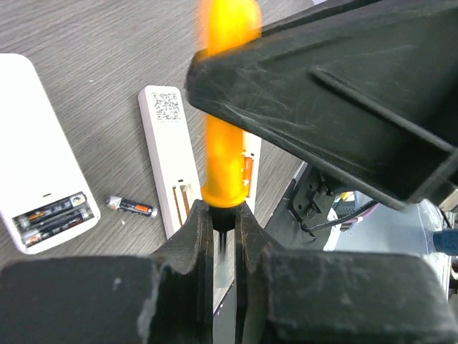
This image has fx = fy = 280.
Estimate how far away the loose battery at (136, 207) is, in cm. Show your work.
Physical size ~ 4.4 cm
Opposite edges: (105, 200), (157, 213)
Size in the image = sqrt((157 - 105)**2 + (213 - 200)**2) = 54 px
Distance from the camera = focal length * physical size / size in the image = 280 * 4.4 / 54 = 22.8 cm
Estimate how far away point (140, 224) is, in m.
0.243
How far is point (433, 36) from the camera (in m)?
0.076
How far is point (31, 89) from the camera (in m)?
0.193
